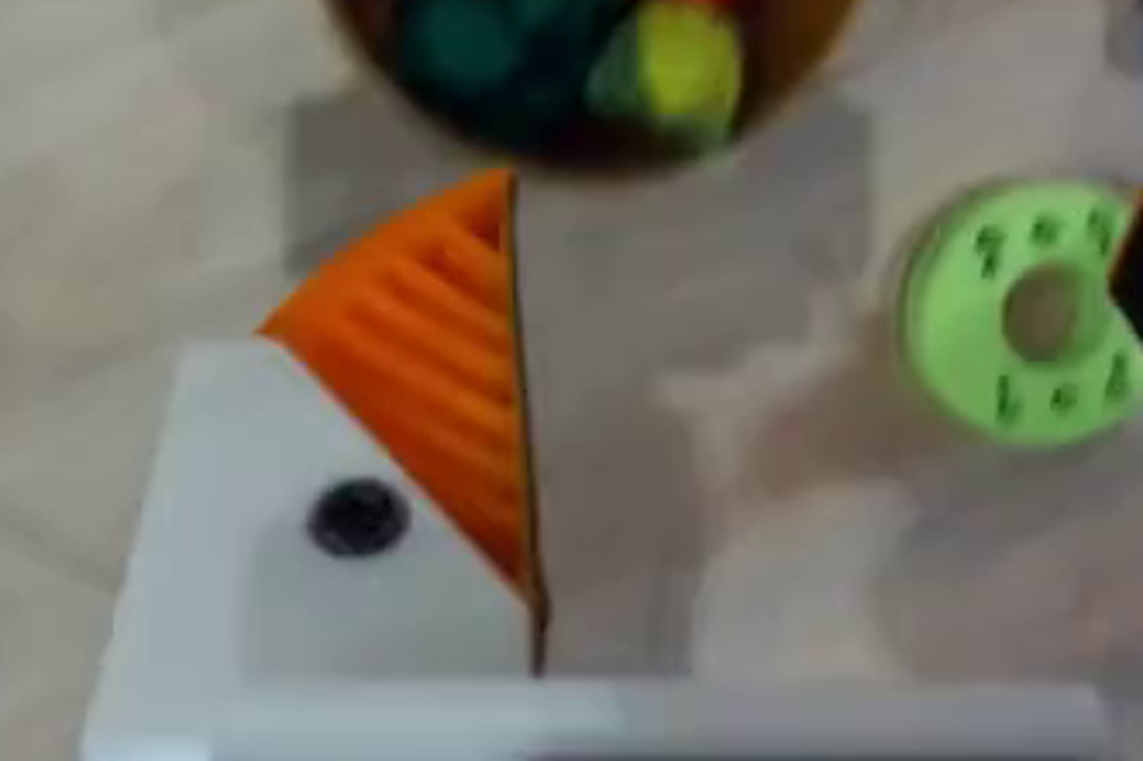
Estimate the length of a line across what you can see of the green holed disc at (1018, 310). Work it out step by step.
Actual size: about 8.9 cm
Opposite edges: (1001, 185), (1038, 448)
Apparent size = sqrt((1038 - 1001)^2 + (448 - 185)^2) = 266 px
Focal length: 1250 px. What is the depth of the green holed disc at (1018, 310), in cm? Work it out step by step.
Distance from the camera = focal length * actual size / apparent size = 1250 * 8.9 / 266 = 41.8 cm
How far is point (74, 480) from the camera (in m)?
0.398
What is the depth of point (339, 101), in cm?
40.5
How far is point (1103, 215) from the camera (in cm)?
43.0
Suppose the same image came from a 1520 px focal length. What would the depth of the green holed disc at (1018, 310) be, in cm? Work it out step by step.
Distance from the camera = focal length * actual size / apparent size = 1520 * 8.9 / 266 = 50.9 cm
